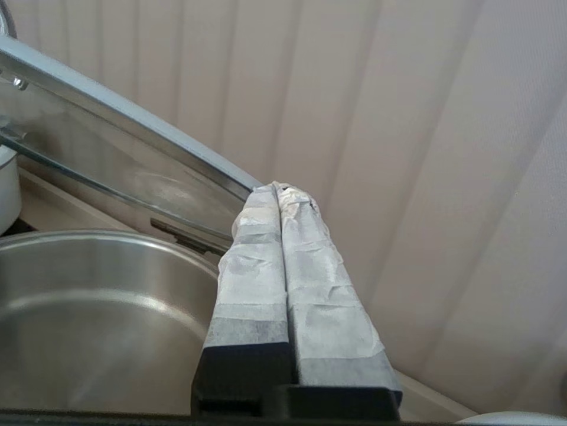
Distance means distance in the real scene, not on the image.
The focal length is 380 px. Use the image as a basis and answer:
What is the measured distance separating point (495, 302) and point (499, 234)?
2.41 inches

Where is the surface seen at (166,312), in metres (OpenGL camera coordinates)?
(-0.117, -0.098, -0.366)

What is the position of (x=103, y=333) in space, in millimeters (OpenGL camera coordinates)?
(-172, -115, -346)

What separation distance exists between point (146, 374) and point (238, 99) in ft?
0.896

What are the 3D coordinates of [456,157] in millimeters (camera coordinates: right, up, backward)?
(132, 43, -306)

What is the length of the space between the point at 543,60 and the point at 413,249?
0.165m

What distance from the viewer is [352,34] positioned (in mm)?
307

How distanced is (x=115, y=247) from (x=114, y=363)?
0.109 m

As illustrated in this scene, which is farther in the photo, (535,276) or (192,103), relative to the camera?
(192,103)

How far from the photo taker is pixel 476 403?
370 millimetres

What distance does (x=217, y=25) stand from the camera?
0.354 metres

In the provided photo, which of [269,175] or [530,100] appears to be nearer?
[530,100]

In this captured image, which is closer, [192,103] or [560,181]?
[560,181]

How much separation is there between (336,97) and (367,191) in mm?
86

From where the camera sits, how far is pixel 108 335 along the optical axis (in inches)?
13.61

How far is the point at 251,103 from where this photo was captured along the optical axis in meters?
0.367

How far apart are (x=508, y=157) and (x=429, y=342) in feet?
0.599

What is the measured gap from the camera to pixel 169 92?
408 mm

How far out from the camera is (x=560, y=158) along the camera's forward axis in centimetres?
27.7

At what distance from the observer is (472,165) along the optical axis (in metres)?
0.303

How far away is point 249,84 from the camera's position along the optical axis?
0.361 m
